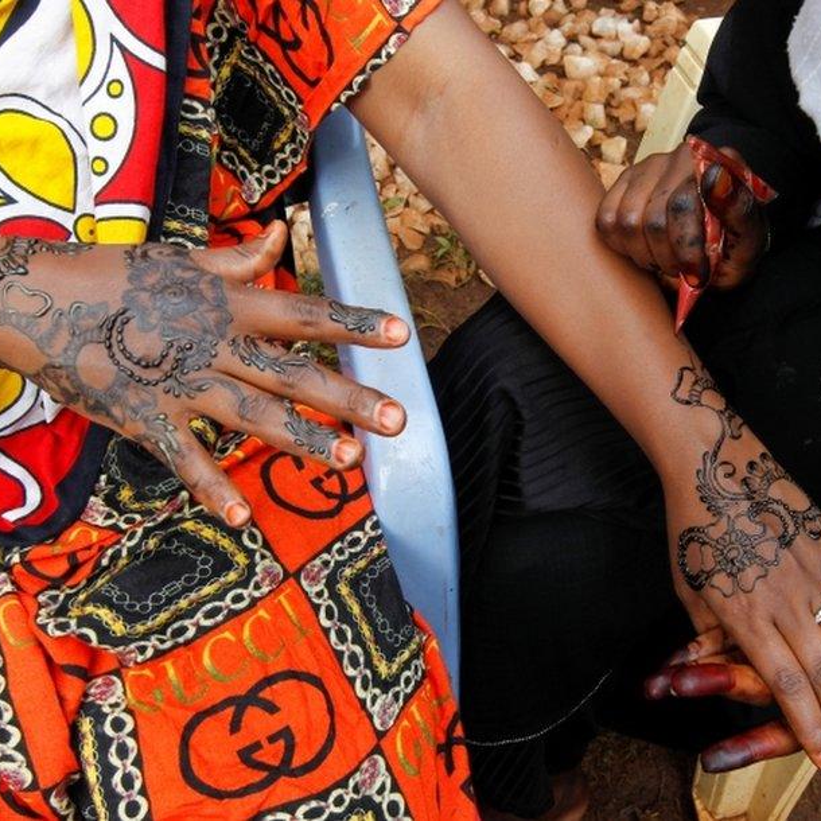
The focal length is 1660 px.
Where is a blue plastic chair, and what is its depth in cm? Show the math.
Location: (396, 374)
Edge pixels: (331, 116), (456, 677)
Span in pixels = sqrt((456 - 331)^2 + (677 - 116)^2) = 575 px
True span: about 27.0 cm
Depth = focal length * true span / span in pixels = 1660 * 27.0 / 575 = 77.9 cm
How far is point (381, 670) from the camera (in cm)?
71.5
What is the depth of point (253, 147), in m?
0.818
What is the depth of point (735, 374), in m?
0.806
